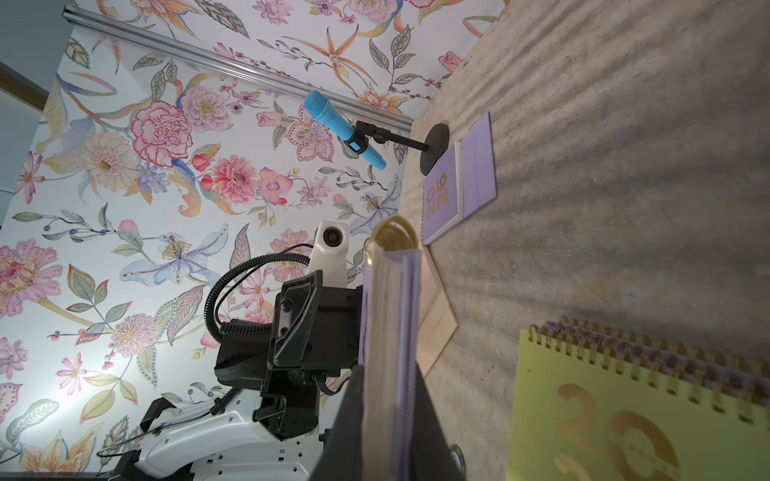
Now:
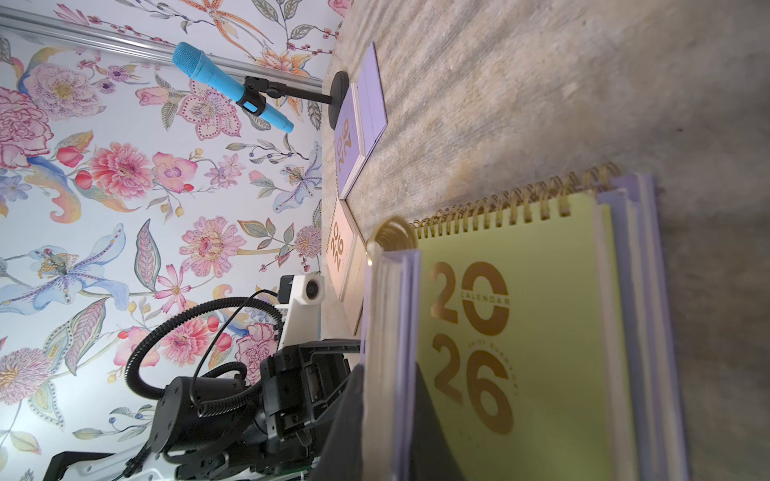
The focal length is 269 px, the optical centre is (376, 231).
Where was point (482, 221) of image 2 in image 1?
[646, 377]
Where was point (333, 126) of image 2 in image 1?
[425, 172]
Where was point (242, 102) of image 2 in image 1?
[349, 142]
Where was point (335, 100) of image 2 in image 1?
[432, 150]
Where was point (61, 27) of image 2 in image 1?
[213, 58]
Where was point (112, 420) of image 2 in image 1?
[190, 391]
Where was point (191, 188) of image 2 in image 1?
[285, 202]
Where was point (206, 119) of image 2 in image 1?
[306, 143]
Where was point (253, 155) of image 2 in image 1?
[339, 180]
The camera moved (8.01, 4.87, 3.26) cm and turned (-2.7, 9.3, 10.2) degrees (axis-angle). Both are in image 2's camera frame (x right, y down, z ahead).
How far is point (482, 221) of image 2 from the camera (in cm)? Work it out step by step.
Match in image 1: (646, 377)
Lens distortion: small, but non-square pixels can throw off triangulation
Depth ≈ 14.8 cm
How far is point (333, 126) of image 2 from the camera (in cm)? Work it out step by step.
Match in image 1: (425, 172)
Lens distortion: small, but non-square pixels can throw off triangulation
Depth ≈ 59.0 cm
